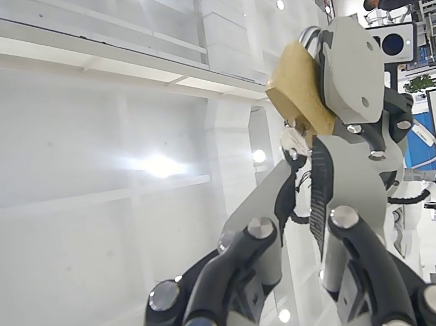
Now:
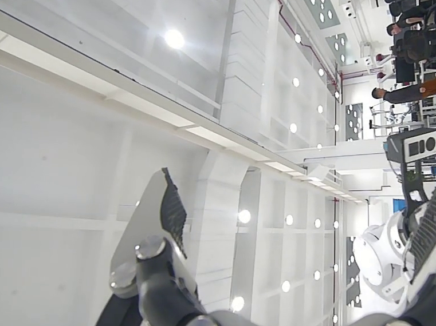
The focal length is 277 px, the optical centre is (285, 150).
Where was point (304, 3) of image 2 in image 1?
out of view
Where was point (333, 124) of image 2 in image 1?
hidden
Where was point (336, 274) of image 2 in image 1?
hidden
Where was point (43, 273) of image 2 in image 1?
[86, 250]
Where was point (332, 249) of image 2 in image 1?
hidden
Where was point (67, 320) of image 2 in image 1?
[122, 284]
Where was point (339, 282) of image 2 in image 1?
hidden
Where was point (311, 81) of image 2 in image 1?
out of view
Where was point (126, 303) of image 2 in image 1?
on the gripper
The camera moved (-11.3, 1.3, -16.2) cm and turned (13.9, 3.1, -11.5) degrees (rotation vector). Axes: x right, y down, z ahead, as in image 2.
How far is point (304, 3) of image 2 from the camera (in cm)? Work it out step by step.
Same point in image 1: out of view, so can't triangulate
Depth by eye ≈ 550.8 cm
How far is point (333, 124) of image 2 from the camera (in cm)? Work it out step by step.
Same point in image 1: hidden, so can't triangulate
Depth by eye ≈ 611.6 cm
